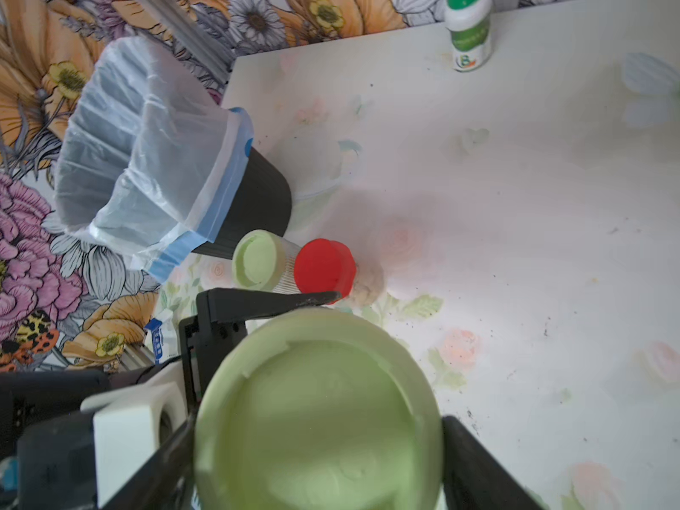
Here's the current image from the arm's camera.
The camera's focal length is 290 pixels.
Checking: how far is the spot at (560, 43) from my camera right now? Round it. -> 38cm
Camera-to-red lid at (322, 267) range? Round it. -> 32cm
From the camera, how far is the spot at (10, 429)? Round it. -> 13cm
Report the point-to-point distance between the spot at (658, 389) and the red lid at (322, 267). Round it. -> 33cm
